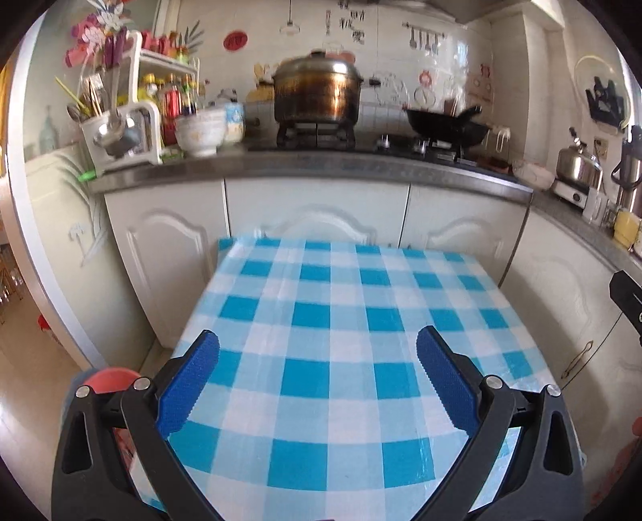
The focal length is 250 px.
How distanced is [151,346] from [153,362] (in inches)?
2.83

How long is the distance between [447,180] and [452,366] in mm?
505

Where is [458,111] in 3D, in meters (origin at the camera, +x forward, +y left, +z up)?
(0.815, -0.630, 0.673)

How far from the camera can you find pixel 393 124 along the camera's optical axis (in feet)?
2.870

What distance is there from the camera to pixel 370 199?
521mm

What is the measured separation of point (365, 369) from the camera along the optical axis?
0.286 metres

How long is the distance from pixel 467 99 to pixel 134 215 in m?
1.351

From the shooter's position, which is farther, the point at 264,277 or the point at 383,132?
the point at 383,132

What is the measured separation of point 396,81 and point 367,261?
813mm

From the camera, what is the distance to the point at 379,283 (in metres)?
0.443

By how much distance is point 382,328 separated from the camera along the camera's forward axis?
347mm

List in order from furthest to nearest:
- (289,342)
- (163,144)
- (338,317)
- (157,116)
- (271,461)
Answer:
(163,144) → (157,116) → (338,317) → (289,342) → (271,461)

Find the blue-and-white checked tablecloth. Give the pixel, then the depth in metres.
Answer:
[333, 313], 0.372 metres

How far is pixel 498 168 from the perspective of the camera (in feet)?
2.438

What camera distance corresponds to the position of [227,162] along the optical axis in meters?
0.449

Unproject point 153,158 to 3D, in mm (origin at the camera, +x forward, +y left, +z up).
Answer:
(440, 378, 238)

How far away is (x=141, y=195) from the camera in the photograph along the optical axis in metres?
0.494
